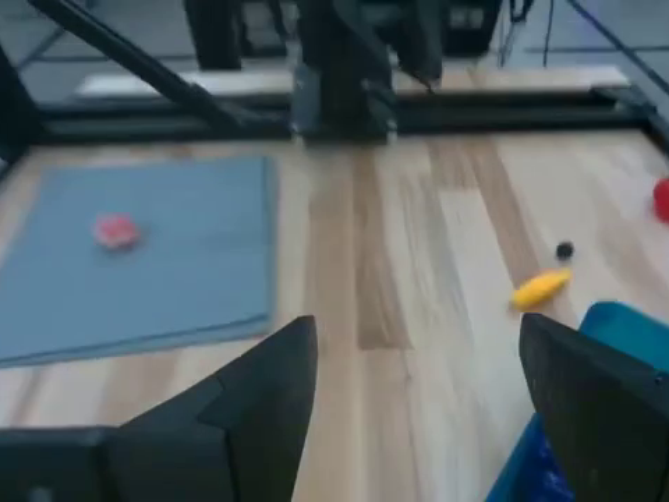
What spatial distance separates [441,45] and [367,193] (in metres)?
0.197

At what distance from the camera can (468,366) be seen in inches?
12.57

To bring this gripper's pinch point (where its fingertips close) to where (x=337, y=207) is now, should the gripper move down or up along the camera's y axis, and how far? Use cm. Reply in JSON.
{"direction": "up", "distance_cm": 6.2}

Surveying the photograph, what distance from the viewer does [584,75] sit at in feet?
1.942

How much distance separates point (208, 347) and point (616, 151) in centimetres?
48.5

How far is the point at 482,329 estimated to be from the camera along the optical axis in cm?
34.0

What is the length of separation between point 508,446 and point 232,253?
0.875ft

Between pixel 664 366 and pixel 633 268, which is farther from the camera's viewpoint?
pixel 633 268

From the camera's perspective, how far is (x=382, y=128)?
1.692 ft

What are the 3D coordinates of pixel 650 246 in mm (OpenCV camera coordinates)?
(292, -5, 390)

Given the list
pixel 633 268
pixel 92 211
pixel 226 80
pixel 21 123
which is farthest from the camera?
pixel 226 80

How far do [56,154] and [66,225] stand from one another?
139 millimetres

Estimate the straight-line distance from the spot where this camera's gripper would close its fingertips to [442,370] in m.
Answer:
0.228

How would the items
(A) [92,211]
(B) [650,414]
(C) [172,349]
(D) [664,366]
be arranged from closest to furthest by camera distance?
(B) [650,414]
(D) [664,366]
(C) [172,349]
(A) [92,211]

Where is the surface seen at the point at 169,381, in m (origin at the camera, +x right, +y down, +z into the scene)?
(-0.115, 0.091, 0.327)

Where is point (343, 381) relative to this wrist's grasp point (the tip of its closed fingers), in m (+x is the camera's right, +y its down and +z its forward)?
(-0.014, 0.073, 0.210)

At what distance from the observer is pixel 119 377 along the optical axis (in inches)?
13.04

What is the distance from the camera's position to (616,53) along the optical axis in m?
2.597

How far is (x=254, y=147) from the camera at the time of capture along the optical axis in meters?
0.527

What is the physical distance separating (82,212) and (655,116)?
648 mm

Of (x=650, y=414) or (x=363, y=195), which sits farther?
(x=363, y=195)

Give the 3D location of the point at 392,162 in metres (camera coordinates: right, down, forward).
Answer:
(0.065, -0.098, 0.497)

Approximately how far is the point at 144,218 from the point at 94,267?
65 millimetres

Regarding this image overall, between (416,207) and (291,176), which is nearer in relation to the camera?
(416,207)

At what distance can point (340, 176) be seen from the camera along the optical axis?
1.584 feet

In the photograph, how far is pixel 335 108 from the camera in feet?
1.679

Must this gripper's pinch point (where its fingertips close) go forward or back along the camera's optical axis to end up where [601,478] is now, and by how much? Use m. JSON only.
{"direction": "back", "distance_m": 0.037}
